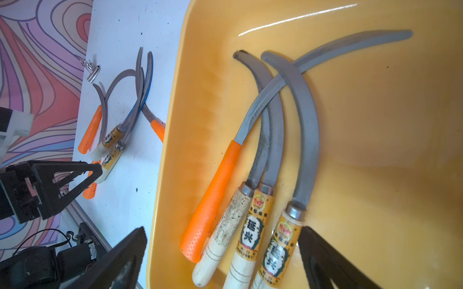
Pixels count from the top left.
Is it the sickles at column 273, row 139 or the tray at column 376, row 155 that's closer to the gripper fingers? The sickles.
